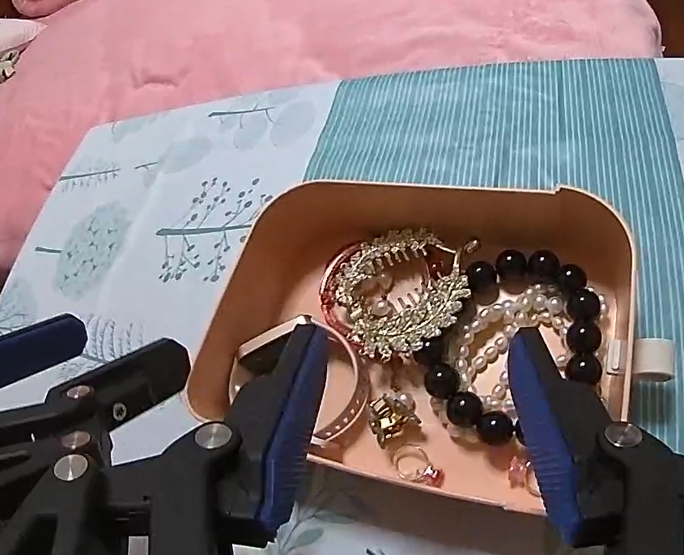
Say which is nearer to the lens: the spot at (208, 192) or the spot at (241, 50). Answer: spot at (208, 192)
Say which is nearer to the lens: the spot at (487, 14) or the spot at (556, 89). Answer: spot at (556, 89)
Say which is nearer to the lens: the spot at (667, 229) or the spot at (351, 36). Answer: spot at (667, 229)
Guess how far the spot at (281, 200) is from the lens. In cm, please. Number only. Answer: 24.9
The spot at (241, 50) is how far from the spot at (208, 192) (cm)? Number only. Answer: 45.6
